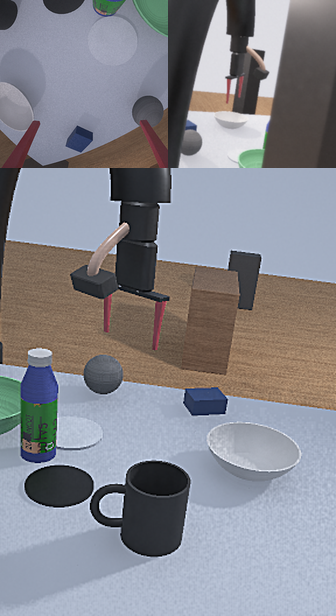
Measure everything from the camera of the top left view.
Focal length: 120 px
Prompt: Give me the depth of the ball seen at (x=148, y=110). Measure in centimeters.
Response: 18.5 cm

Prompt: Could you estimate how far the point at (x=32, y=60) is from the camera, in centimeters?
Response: 23.1 cm

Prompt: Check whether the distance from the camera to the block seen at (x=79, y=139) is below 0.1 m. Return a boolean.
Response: False

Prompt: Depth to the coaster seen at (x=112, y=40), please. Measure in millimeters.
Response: 201 mm

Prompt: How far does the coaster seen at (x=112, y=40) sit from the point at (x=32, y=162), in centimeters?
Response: 186.9 cm

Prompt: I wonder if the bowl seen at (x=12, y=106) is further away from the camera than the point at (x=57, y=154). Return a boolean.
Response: False

